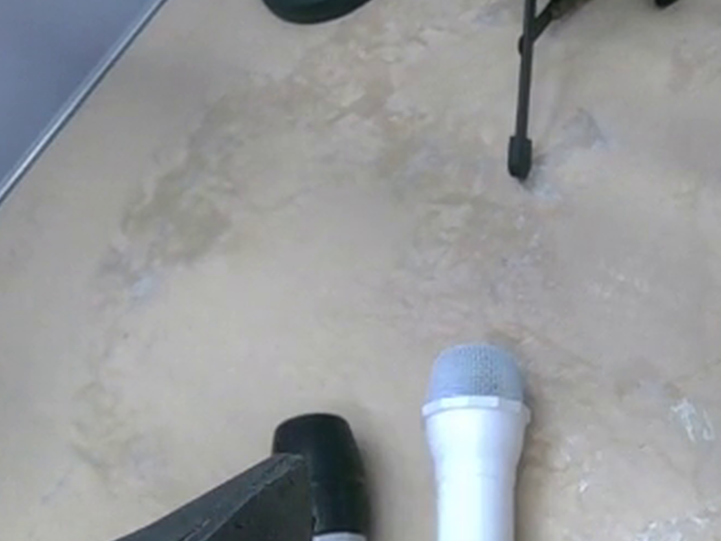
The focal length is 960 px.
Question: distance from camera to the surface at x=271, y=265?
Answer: 56.9 centimeters.

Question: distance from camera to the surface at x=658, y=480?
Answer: 40.3 centimeters.

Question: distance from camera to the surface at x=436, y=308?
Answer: 50.2 centimeters.

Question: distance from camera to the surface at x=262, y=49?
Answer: 65.9 centimeters.

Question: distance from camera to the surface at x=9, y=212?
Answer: 70.0 centimeters.

